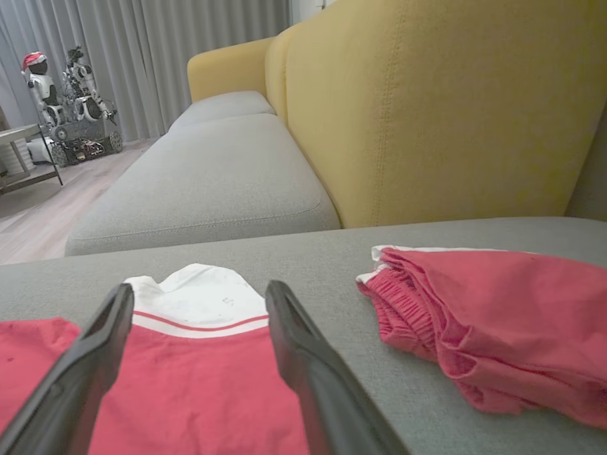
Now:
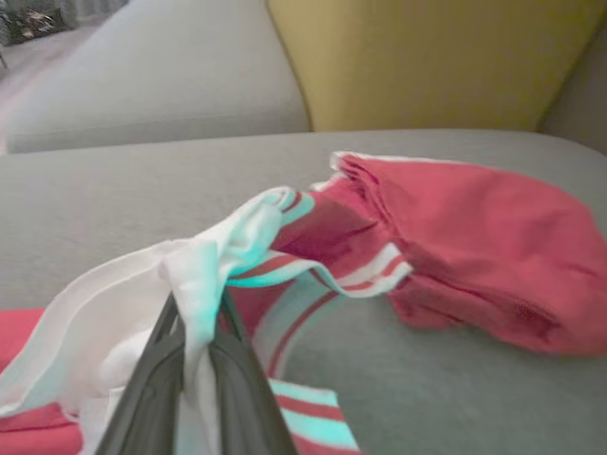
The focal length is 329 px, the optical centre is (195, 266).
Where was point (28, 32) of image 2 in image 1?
[81, 156]
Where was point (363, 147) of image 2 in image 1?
[398, 240]
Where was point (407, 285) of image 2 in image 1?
[473, 369]
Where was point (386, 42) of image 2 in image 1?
[403, 150]
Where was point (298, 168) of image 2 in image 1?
[340, 261]
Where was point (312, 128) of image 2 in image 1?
[343, 225]
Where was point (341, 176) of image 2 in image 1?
[385, 267]
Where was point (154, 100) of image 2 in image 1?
[197, 207]
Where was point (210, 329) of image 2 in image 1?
moved
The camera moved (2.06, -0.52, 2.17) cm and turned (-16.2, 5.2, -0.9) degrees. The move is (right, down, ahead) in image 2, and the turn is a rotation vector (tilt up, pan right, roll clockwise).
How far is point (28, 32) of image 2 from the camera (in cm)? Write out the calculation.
Same point in image 1: (81, 156)
Lens distortion: too large to triangulate
Depth ~ 263.8 cm
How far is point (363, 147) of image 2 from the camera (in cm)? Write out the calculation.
Same point in image 1: (398, 240)
Lens distortion: small
Corrected for the turn = (398, 240) rotated by (16.2, -5.2, 0.9) degrees = (371, 149)
Parallax in x = 371 - 363 = 8 px, too small to triangulate
Depth ~ 34.7 cm
